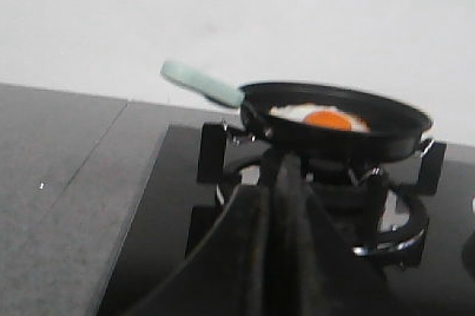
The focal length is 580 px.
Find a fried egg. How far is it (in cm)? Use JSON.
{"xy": [318, 114], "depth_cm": 47.5}
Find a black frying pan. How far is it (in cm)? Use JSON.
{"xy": [391, 113], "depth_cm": 52.0}
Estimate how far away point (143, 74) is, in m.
0.739
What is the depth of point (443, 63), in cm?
76.0
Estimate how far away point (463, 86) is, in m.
0.770
